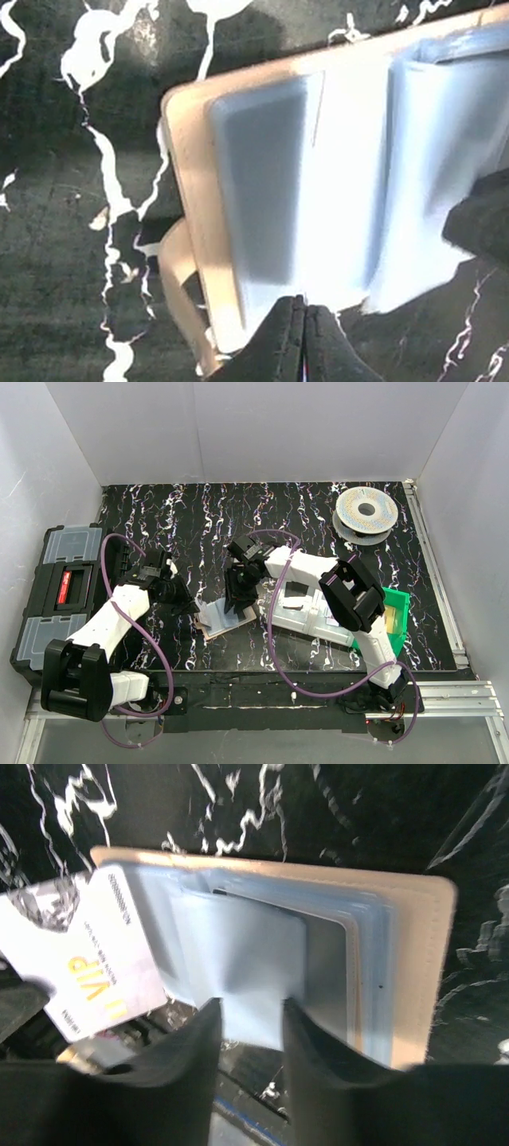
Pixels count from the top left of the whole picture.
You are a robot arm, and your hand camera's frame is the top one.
Euclidean the surface at (19, 82)–the pale cards at (347, 175): 10.1 cm
the surface at (94, 325) depth (from camera): 20.3 cm
true distance the surface at (94, 325) to the surface at (438, 60): 13.7 cm
distance between the surface at (258, 235) and the surface at (140, 103): 5.8 cm
